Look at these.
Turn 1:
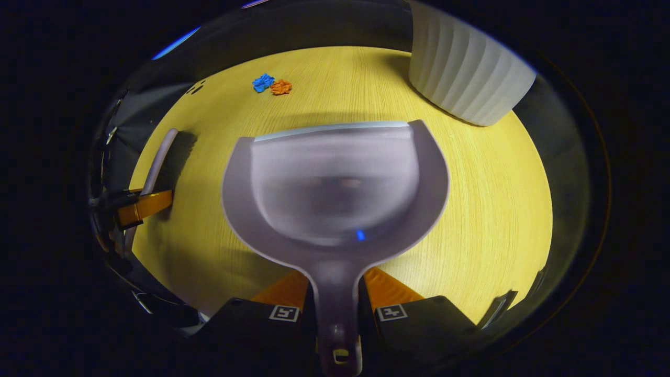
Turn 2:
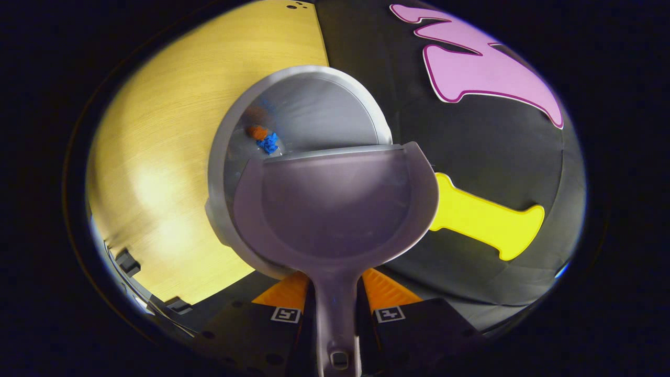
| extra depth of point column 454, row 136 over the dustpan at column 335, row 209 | 5.8 centimetres. |
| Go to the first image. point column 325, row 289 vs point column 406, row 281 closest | Point column 325, row 289. |
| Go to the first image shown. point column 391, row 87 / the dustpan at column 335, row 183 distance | 21.5 centimetres. |
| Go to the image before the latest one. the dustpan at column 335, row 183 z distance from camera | 17.3 centimetres. |
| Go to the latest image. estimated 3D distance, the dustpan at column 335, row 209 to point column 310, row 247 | 5.0 centimetres. |
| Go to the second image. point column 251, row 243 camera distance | 11.8 centimetres. |
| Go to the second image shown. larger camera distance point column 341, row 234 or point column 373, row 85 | Point column 373, row 85. |
